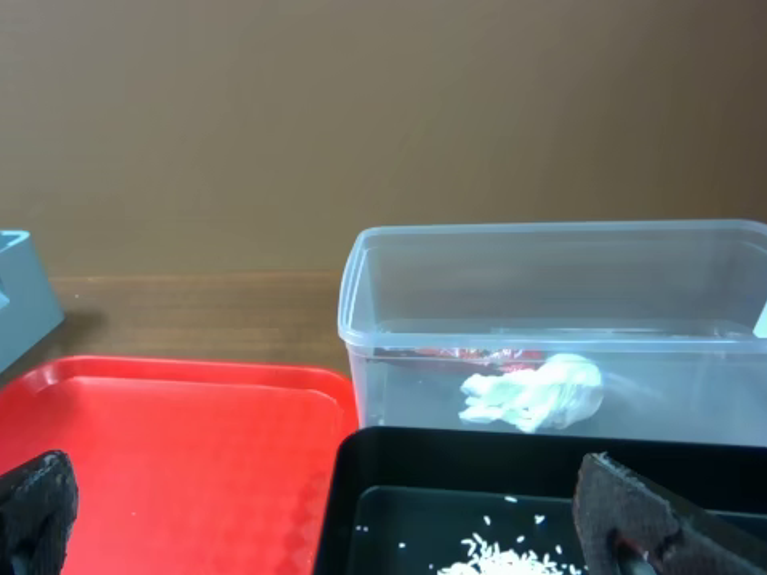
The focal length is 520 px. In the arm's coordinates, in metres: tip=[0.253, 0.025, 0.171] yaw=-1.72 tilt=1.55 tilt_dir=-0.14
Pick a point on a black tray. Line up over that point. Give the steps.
Black tray: at (423, 481)
Where the gripper would land: below the image
Offset right in the image ≈ 0.046 m
Offset up in the image ≈ 0.167 m
Image right, in the arm's axes = (cos(yaw), sin(yaw)) = (cos(-1.72), sin(-1.72)) = (-0.149, -0.989)
Image up, in the arm's axes = (-sin(yaw), cos(yaw)) = (0.989, -0.149)
Move = offset right × image right + offset up × image up = 0.046 × (-0.149, -0.989) + 0.167 × (0.989, -0.149) = (0.158, -0.070) m
New position = tip + move = (0.253, 0.025) + (0.158, -0.070) = (0.411, -0.045) m
Length of the move = √(0.158² + (-0.070)²) = 0.173 m
Lined up to begin with (within 0.02 m)? 0.173 ≥ 0.02, so no
